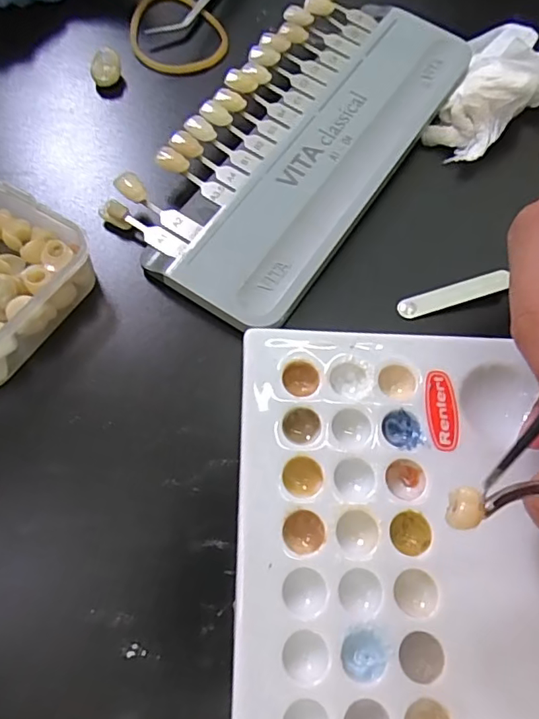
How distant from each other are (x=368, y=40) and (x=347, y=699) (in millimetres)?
220

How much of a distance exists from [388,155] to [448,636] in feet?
0.491

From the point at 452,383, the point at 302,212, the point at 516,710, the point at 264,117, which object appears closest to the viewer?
the point at 516,710

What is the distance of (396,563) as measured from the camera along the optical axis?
123 mm

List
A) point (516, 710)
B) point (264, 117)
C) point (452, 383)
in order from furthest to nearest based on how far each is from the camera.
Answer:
point (264, 117) > point (452, 383) > point (516, 710)

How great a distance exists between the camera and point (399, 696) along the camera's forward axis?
0.362 feet

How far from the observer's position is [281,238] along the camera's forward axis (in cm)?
16.8

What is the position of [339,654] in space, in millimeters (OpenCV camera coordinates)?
(16, 68, 114)

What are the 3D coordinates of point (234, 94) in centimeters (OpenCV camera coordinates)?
(-1.2, -9.2, 19.0)

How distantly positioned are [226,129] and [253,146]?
0.035ft

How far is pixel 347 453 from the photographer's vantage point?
135mm

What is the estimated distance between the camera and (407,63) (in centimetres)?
20.0

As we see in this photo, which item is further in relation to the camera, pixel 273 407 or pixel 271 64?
pixel 271 64

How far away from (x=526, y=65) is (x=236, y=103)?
0.103m

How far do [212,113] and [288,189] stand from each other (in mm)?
40

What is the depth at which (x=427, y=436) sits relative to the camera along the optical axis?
13.8 centimetres

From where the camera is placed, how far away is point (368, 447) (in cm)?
13.6

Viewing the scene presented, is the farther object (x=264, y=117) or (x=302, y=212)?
(x=264, y=117)

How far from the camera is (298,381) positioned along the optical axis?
0.146m

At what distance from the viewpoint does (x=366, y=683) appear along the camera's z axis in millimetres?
112

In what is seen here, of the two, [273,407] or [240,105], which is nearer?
[273,407]

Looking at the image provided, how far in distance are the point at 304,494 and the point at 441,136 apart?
0.145 meters

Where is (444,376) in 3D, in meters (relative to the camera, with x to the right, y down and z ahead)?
(0.049, 0.005, 0.145)
